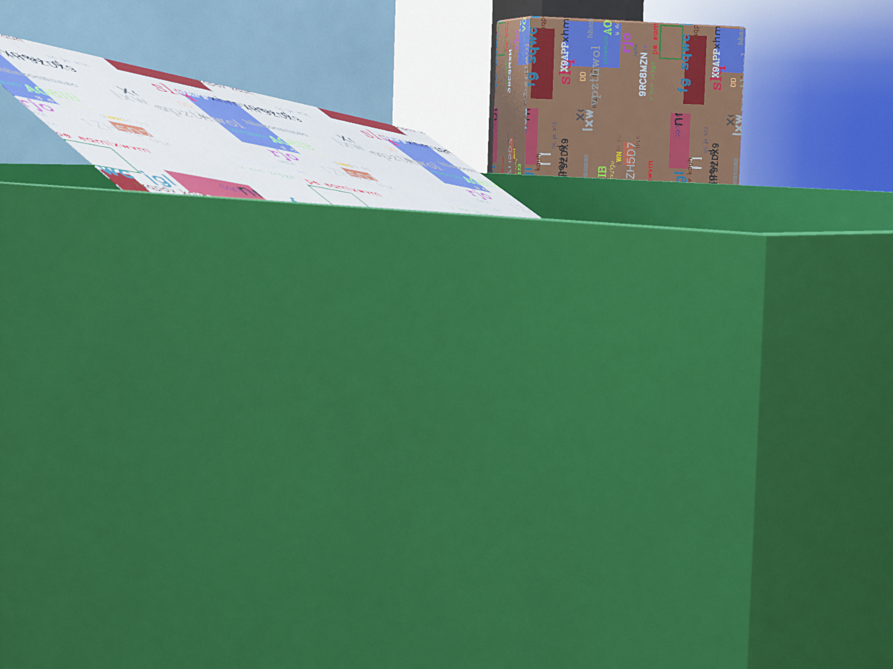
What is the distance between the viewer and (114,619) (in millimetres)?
426

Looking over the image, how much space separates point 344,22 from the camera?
1.142 metres

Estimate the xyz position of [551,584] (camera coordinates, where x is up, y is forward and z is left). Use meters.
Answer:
(-0.041, 0.337, -0.017)

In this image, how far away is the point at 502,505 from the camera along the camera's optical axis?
34.4cm

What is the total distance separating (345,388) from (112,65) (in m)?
0.259

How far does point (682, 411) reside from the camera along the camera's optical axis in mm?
315

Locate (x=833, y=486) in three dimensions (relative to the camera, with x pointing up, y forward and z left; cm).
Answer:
(-2.4, 32.0, -6.0)

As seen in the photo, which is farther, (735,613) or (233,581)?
(233,581)

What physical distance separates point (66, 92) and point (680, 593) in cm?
29.2

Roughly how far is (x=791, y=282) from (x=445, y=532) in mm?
81

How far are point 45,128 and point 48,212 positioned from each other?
0.602 m

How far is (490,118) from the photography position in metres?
2.609

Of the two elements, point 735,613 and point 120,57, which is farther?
point 120,57

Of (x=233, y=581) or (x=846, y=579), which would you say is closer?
(x=846, y=579)

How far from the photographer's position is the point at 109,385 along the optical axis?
1.391 ft

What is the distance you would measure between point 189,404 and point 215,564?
0.104 ft

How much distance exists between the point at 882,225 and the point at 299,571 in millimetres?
308

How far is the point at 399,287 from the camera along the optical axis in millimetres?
360

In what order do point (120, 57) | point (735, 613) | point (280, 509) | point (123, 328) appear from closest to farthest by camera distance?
1. point (735, 613)
2. point (280, 509)
3. point (123, 328)
4. point (120, 57)

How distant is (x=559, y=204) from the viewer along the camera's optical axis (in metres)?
0.730

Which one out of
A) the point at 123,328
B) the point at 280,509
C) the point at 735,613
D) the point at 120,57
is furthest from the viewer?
the point at 120,57

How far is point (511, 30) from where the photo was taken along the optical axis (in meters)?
0.863

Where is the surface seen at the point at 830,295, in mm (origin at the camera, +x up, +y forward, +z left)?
(6, 315, -59)
